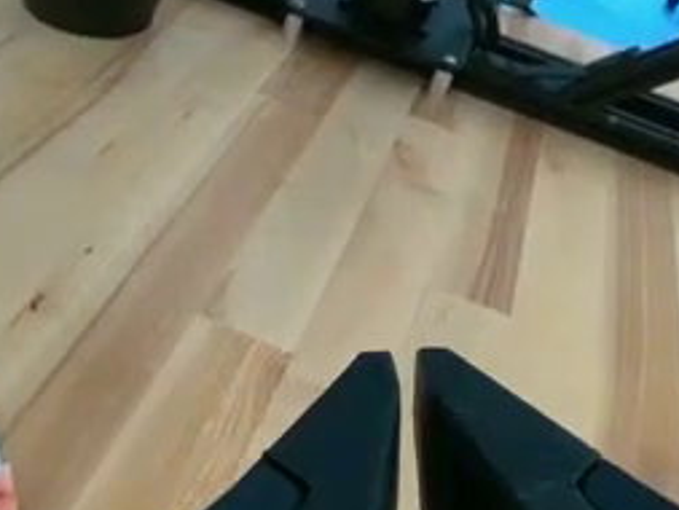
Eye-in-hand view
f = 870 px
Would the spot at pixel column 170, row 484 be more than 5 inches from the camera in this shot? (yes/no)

Yes

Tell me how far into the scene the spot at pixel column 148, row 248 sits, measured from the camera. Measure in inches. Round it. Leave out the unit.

15

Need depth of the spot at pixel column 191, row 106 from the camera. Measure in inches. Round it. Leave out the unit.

19

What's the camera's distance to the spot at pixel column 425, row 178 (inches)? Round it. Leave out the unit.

20

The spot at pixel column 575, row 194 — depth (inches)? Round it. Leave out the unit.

21

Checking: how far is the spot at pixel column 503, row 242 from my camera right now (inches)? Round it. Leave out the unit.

19

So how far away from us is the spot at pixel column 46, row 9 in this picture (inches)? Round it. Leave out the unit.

20

